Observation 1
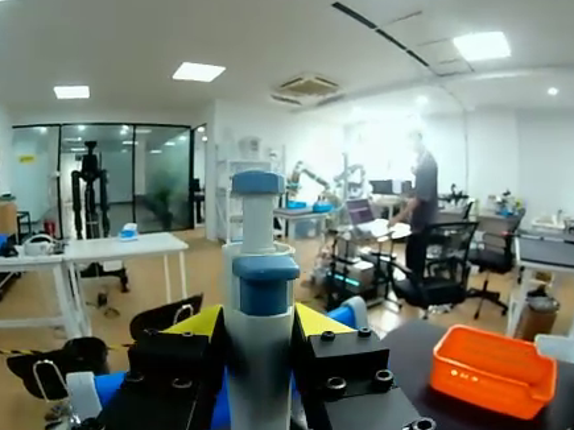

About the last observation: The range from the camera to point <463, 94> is 3.42 m.
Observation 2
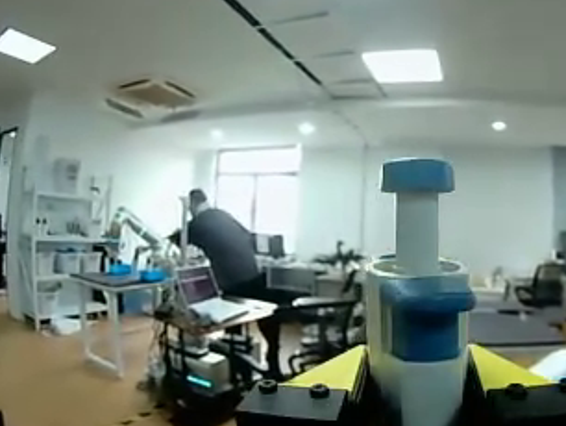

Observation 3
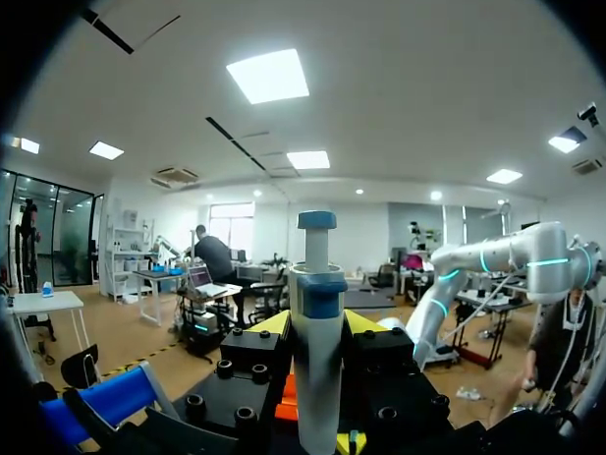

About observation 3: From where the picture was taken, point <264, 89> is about 1.54 m away.
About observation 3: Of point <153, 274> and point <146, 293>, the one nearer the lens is point <153, 274>.
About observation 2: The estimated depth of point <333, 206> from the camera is 5.56 m.
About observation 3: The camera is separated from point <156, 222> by 4.26 m.
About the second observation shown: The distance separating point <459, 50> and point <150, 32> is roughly 2.41 m.
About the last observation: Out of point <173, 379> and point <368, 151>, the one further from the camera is point <368, 151>.
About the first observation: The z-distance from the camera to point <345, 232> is 2.12 m.
